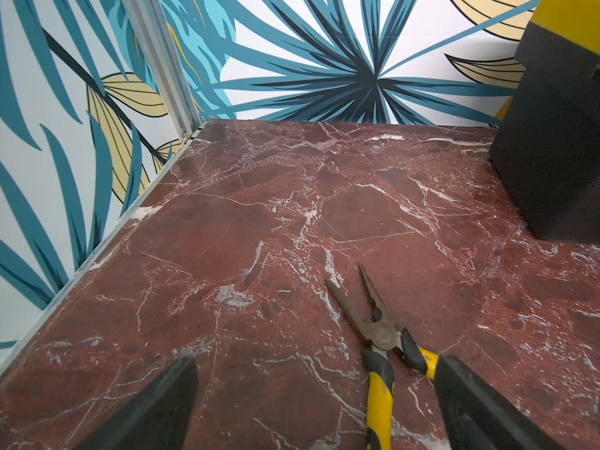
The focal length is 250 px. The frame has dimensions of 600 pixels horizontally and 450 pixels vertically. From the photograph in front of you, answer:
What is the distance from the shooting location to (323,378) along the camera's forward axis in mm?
166

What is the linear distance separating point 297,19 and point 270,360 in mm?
387

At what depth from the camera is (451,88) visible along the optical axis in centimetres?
36.1

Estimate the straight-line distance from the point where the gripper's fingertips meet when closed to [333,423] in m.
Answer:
0.084

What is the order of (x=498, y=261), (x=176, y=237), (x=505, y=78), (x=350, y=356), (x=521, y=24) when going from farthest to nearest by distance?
(x=505, y=78) > (x=521, y=24) > (x=176, y=237) > (x=498, y=261) > (x=350, y=356)

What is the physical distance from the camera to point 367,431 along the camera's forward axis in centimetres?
14.0

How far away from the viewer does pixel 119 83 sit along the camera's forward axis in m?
0.340

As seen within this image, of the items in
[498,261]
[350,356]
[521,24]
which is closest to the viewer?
[350,356]

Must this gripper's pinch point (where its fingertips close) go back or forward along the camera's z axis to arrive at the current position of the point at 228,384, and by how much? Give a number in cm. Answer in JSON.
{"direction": "forward", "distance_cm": 7.4}

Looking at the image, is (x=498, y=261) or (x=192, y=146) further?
(x=192, y=146)

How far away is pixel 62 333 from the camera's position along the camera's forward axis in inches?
8.00

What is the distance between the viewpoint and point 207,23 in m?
0.364

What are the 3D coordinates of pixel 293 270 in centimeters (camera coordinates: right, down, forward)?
(-0.5, 3.7, 22.3)

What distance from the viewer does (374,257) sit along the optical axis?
22.5 centimetres

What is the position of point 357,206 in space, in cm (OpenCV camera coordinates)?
(6.3, -1.9, 27.0)

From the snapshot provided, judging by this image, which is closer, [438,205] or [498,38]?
[438,205]

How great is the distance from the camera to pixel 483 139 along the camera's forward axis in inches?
13.27

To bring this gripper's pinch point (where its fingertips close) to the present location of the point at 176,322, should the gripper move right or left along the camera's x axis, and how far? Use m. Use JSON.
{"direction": "left", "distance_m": 0.101}

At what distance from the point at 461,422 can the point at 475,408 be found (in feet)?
0.045

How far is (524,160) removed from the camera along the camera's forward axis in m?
0.239

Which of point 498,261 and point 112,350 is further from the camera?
point 498,261

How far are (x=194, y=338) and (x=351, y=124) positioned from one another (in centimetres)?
34.1

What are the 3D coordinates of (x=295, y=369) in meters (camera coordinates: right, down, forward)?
(-0.002, 0.092, 0.172)

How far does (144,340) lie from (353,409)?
155 mm

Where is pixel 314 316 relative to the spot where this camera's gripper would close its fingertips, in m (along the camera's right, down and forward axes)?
(0.006, 0.016, 0.099)

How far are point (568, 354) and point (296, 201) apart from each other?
24.7 centimetres

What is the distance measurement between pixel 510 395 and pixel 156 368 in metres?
0.233
